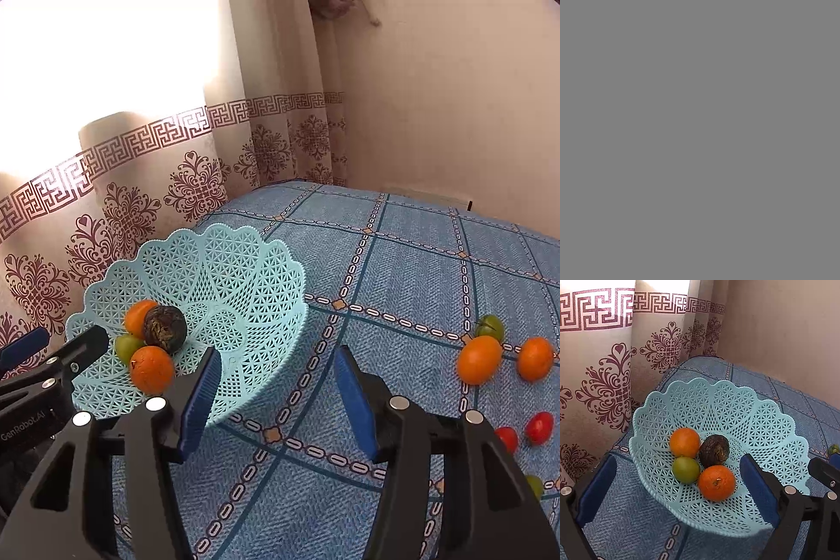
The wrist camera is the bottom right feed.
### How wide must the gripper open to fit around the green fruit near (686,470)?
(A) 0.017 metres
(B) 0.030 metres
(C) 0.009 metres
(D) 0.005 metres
B

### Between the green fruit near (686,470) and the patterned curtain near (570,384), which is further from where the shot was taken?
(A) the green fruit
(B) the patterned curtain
B

